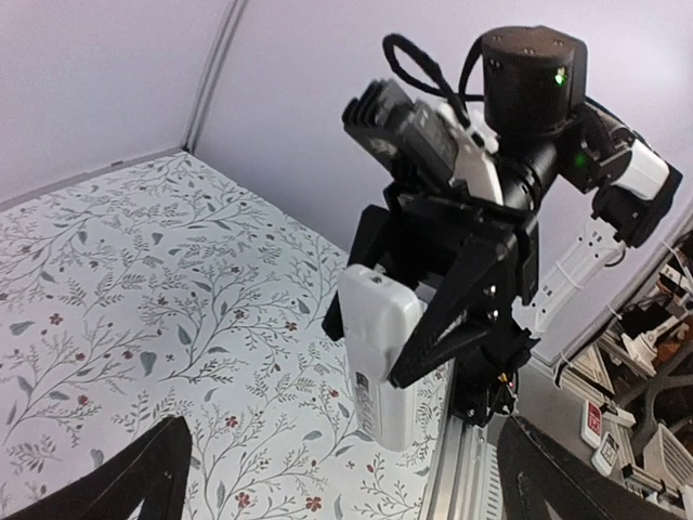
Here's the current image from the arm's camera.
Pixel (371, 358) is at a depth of 181 mm.
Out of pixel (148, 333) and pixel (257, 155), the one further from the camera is pixel (257, 155).
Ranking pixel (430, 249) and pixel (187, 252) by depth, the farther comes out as pixel (187, 252).
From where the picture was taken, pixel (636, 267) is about 609 mm away.
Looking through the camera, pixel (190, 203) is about 629 mm away.
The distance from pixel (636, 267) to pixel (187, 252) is 857 mm.
